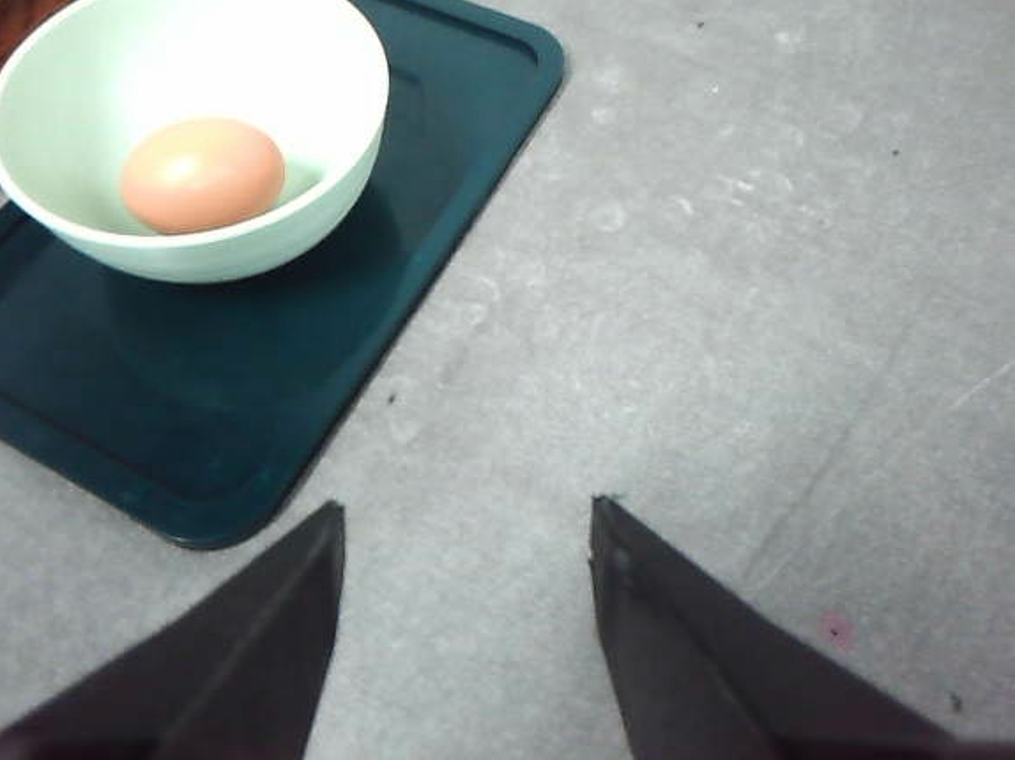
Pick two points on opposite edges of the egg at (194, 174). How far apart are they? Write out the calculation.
Physical size ≈ 5.8 cm
Edges: (120, 191), (282, 155)
Size in pixels = √((282 - 120)² + (191 - 155)²) = 166 px
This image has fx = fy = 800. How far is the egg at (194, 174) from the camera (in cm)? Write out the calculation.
Distance = focal length × physical size / size in pixels = 800 × 5.8 / 166 = 28.0 cm
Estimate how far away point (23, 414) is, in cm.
27.1
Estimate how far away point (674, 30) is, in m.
0.38
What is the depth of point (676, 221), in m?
0.32
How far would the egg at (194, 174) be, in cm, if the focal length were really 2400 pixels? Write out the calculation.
Distance = focal length × physical size / size in pixels = 2400 × 5.8 / 166 = 83.9 cm
